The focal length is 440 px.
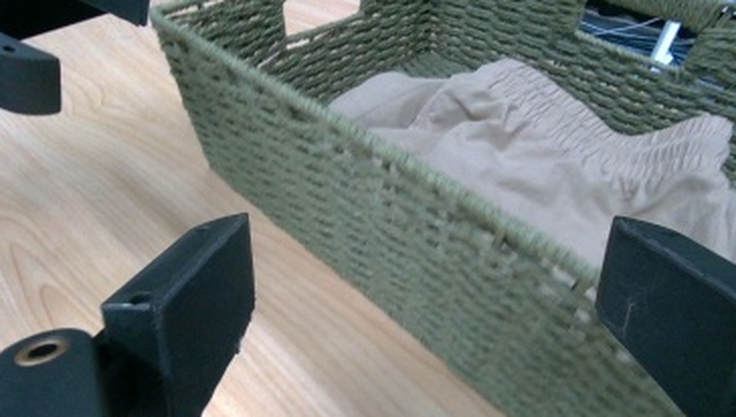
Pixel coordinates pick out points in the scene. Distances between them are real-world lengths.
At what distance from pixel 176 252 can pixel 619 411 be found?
14.8 centimetres

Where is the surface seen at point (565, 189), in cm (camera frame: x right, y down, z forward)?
(12.3, -1.2, 27.0)

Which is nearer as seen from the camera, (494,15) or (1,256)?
(1,256)

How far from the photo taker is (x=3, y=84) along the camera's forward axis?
5.64 inches

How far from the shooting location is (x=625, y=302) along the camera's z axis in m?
0.081

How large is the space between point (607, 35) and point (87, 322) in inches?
80.09

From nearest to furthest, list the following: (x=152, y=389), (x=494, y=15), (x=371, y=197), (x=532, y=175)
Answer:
(x=152, y=389)
(x=371, y=197)
(x=532, y=175)
(x=494, y=15)

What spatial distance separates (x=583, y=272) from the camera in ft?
0.402

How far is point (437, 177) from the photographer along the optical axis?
0.152 metres

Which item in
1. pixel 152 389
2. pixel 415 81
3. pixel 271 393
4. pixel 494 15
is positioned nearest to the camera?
pixel 152 389

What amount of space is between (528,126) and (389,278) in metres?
0.158

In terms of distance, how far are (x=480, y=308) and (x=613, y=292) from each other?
0.296 feet

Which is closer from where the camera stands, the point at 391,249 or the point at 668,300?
the point at 668,300

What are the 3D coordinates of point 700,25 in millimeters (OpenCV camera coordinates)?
(211, -116, 273)

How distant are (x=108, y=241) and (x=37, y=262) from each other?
0.138ft

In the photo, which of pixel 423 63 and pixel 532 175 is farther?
pixel 423 63

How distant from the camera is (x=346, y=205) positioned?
0.209 meters

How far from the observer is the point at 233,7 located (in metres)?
0.293

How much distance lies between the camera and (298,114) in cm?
19.6

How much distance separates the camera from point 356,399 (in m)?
0.215

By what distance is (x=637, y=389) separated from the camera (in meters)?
0.131

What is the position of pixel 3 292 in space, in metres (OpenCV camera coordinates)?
(-0.218, 0.050, 0.268)

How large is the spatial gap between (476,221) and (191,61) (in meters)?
0.192
